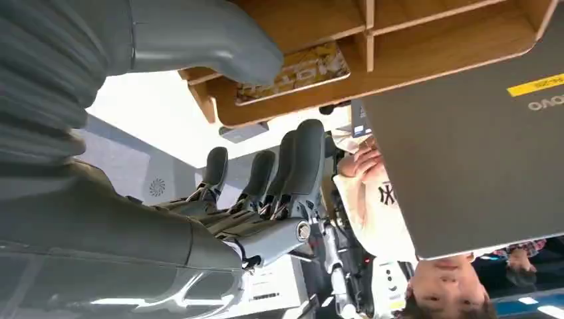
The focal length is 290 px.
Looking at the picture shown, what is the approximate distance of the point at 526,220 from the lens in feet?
0.78

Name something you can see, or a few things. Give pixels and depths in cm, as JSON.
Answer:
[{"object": "card", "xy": [292, 74], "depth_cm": 15.3}, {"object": "organizer", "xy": [433, 46], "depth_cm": 17.1}]

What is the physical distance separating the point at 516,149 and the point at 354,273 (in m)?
1.83

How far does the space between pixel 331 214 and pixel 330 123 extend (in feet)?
5.53

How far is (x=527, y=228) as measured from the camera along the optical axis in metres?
0.23

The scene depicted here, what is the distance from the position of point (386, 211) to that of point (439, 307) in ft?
0.99

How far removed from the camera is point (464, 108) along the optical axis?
1.005 ft

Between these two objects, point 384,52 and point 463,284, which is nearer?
point 384,52

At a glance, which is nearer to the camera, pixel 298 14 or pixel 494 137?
pixel 298 14

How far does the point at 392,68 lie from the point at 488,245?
0.573 ft

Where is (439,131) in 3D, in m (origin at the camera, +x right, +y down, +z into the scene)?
(0.166, -0.032, 0.302)

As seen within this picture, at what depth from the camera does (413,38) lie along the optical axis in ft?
0.58

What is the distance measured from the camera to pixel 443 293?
0.63 meters

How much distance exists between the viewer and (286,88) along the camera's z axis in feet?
0.49

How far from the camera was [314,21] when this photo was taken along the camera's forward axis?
0.16 m

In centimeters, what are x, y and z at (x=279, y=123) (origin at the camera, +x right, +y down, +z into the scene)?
(-0.5, -6.8, 51.0)

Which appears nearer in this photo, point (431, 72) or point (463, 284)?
point (431, 72)

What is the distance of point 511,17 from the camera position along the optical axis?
166mm
